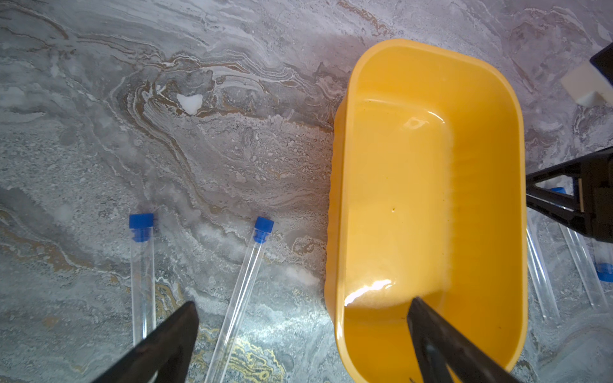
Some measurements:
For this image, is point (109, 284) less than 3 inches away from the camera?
no

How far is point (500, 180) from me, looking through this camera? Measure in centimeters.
It's roughly 19.5 centimeters from the lens.

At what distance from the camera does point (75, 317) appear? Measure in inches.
That's 6.4 inches.

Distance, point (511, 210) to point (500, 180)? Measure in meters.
Approximately 0.027 meters.

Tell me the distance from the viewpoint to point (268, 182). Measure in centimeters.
Estimated at 20.1 centimeters.

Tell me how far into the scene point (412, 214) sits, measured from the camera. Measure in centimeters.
Roughly 22.8 centimeters from the viewpoint.

